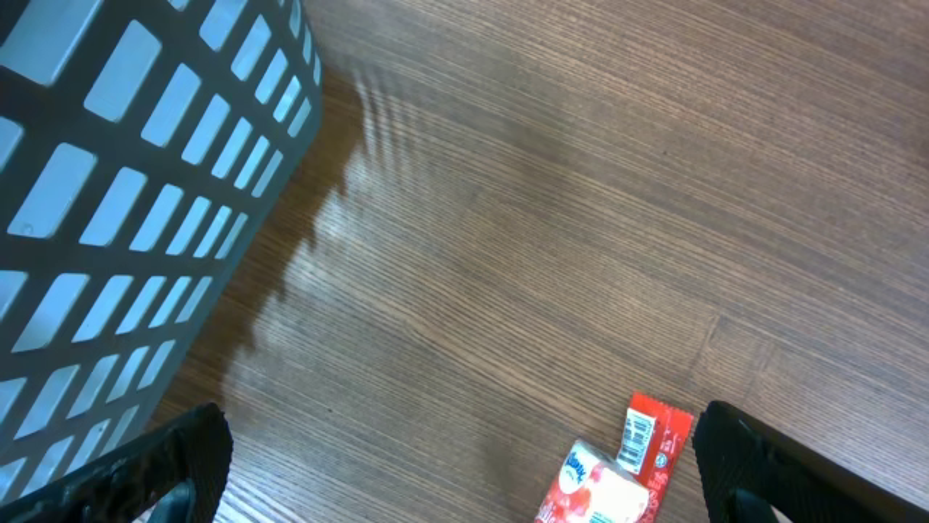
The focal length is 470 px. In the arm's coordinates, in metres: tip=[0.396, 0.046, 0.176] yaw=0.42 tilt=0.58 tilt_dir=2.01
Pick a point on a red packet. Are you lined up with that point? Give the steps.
Red packet: at (659, 423)
Where the gripper would land: (466, 359)
Error right in the image ≈ 0.113 m
Error up in the image ≈ -0.035 m
Image right, in the arm's axes = (cos(yaw), sin(yaw)) = (cos(0.42), sin(0.42)) = (0.913, 0.408)
Image up, in the arm's axes = (-sin(yaw), cos(yaw)) = (-0.408, 0.913)
Move = error right * image right + error up * image up = 0.113 * (0.913, 0.408) + (-0.035) * (-0.408, 0.913) = (0.117, 0.014) m
Target = tip + move = (0.396, 0.046) + (0.117, 0.014) = (0.513, 0.060) m
Length of the move = sqrt(0.117^2 + 0.014^2) = 0.118 m
Lined up (within 0.02 m)? 0.118 >= 0.02, so no
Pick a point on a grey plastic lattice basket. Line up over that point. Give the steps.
Grey plastic lattice basket: at (160, 89)
Where the gripper would land: (466, 359)
Error right in the image ≈ -0.092 m
Error up in the image ≈ 0.089 m
Image right, in the arm's axes = (cos(yaw), sin(yaw)) = (cos(0.42), sin(0.42)) = (0.913, 0.408)
Image up, in the arm's axes = (-sin(yaw), cos(yaw)) = (-0.408, 0.913)
Move = error right * image right + error up * image up = -0.092 * (0.913, 0.408) + 0.089 * (-0.408, 0.913) = (-0.120, 0.044) m
Target = tip + move = (0.396, 0.046) + (-0.120, 0.044) = (0.276, 0.090) m
Length of the move = sqrt((-0.120)^2 + 0.044^2) = 0.128 m
Lined up to begin with (within 0.02 m)? 0.128 >= 0.02, so no
